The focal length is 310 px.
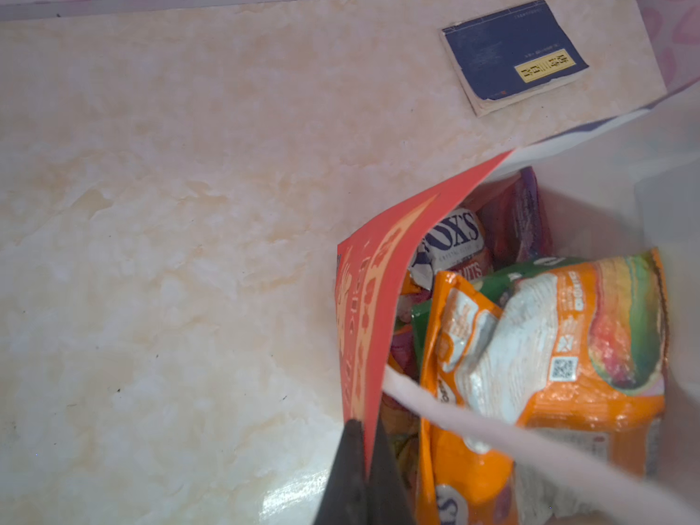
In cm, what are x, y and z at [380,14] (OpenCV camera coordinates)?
(4.4, -33.0, 44.0)

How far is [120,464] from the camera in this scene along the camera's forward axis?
0.337 m

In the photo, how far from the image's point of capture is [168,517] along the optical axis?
0.335 meters

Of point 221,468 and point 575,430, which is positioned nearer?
point 575,430

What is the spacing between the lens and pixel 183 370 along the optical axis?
0.354m

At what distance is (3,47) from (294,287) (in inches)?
16.69

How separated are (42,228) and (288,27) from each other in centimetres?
36.8

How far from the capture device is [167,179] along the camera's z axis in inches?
14.86

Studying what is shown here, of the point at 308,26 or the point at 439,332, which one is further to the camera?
the point at 308,26

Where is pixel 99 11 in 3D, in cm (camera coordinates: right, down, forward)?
(-31.3, -29.6, 40.1)

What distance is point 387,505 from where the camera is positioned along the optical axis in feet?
0.207

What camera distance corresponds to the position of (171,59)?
0.396 meters

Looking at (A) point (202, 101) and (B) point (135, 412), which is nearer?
(B) point (135, 412)

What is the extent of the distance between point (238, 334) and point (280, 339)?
4.7 centimetres

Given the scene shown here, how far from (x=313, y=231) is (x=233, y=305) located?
0.400 ft

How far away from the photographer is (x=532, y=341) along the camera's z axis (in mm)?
124

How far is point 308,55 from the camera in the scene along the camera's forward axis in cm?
41.9
